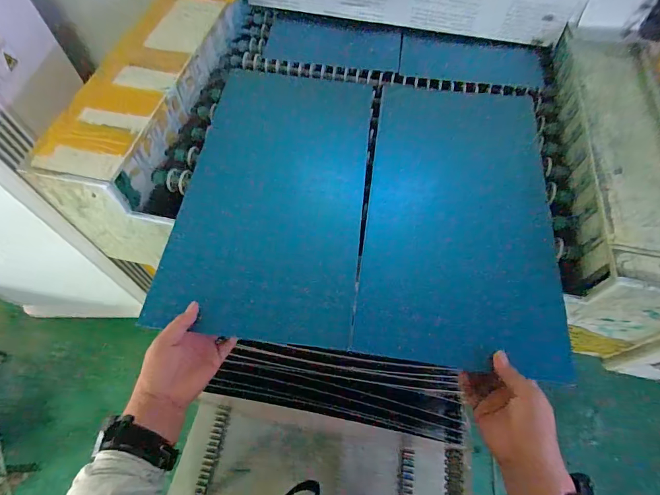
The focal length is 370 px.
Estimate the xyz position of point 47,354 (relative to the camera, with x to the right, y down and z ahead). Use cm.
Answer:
(-106.2, 40.0, 138.9)

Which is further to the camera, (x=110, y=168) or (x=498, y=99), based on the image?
(x=498, y=99)

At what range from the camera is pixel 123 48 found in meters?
0.680

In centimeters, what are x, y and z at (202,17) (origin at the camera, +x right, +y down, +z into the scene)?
(-25.1, -45.3, 72.8)

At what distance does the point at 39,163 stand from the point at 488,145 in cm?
72.3

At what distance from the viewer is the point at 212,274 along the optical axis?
1.933 ft

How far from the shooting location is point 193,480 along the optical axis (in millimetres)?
794

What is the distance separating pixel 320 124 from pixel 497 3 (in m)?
0.433

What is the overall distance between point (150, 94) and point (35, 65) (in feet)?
1.436

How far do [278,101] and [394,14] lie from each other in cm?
33.0

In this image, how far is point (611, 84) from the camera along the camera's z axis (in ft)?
2.208

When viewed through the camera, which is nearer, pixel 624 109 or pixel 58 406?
pixel 624 109

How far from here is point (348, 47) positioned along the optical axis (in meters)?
0.795

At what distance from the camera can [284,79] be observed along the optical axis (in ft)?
2.481

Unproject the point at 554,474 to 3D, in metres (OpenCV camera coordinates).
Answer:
(0.231, 0.233, 0.381)

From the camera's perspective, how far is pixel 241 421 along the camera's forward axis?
0.849m

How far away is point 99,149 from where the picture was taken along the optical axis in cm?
54.2

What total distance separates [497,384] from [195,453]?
0.688m

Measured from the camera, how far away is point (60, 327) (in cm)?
143.5

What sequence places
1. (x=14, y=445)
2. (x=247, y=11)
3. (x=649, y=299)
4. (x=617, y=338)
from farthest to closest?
(x=14, y=445), (x=247, y=11), (x=617, y=338), (x=649, y=299)

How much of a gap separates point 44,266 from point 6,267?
0.103 meters

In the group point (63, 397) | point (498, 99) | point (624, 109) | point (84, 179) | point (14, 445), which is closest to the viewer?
point (84, 179)
